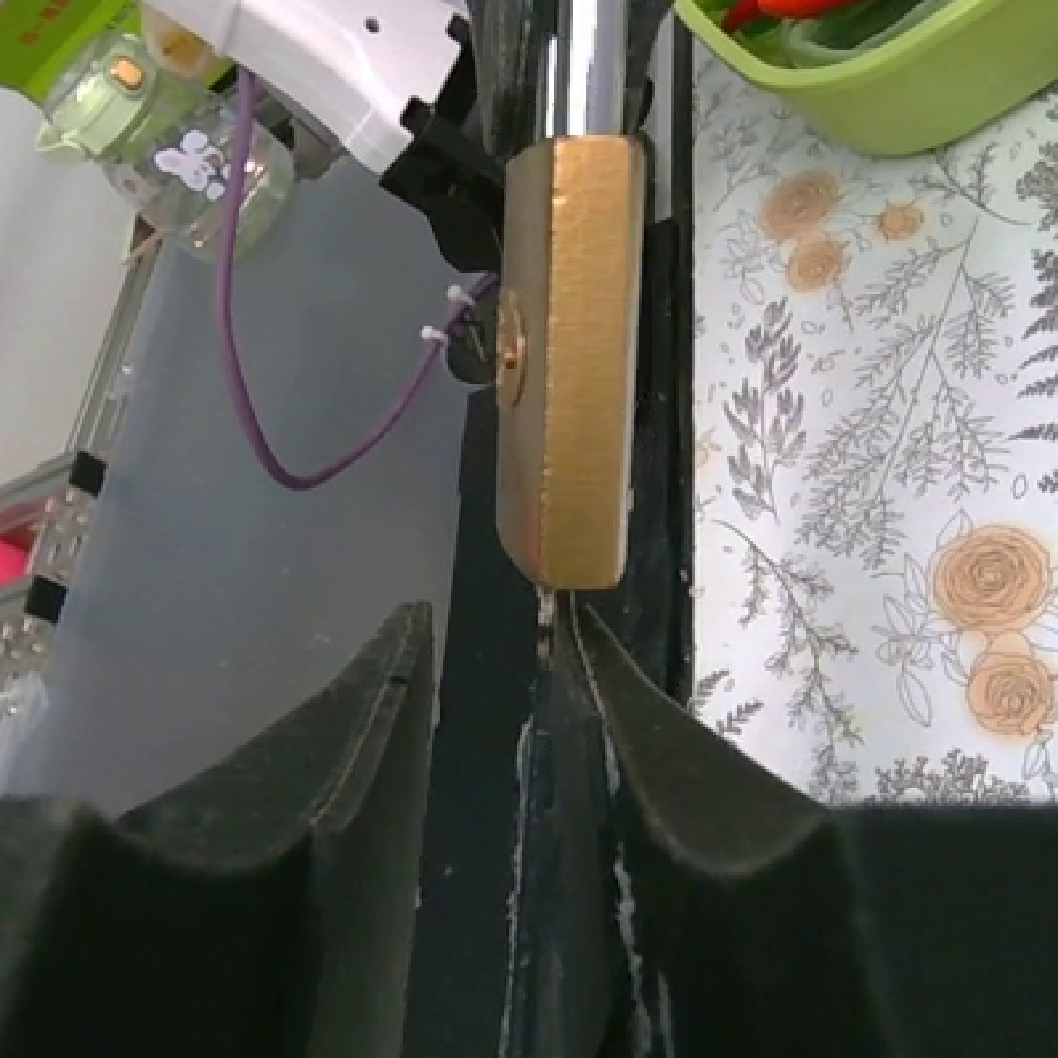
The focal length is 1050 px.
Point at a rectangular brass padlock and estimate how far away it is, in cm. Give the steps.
Position in the image: (574, 189)
Opposite edges: (554, 587), (577, 140)
Size in the image = sqrt((577 - 554)**2 + (587 - 140)**2) = 448 px
Actual size ~ 5.0 cm
Depth = focal length * actual size / size in the image = 1050 * 5.0 / 448 = 11.7 cm
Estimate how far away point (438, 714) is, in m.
0.48
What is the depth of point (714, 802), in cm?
7.7
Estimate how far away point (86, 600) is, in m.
0.75
